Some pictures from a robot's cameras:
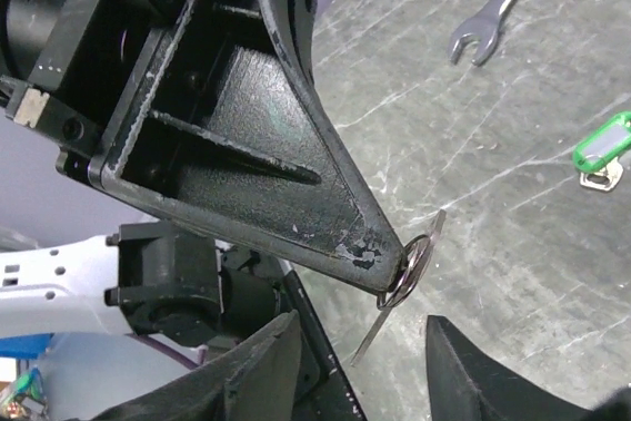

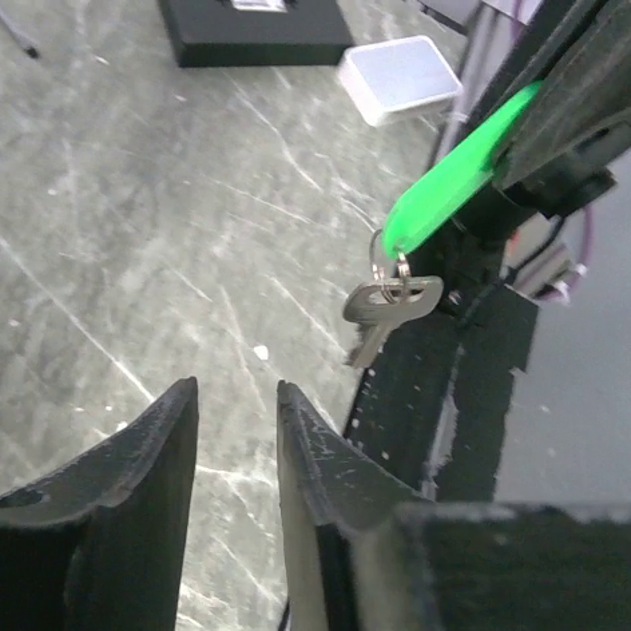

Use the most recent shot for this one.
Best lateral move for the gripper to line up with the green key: right.
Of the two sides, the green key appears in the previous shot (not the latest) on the right.
